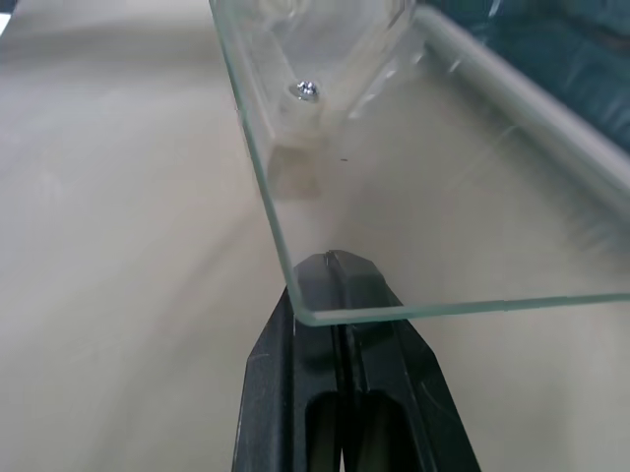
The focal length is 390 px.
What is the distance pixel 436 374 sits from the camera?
0.062m

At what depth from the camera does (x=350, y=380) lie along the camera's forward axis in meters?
0.061

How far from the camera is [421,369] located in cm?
6.2

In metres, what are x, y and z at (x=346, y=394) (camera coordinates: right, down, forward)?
(0.006, 0.025, 0.061)

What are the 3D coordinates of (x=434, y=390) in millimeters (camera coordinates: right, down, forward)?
(19, 24, 60)

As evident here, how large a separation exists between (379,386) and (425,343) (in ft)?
0.044

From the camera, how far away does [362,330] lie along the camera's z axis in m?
0.066

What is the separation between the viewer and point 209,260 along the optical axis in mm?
151

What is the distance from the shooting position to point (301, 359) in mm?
62

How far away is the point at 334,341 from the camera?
65mm

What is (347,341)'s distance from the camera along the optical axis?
66mm

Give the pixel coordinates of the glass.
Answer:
(394,197)
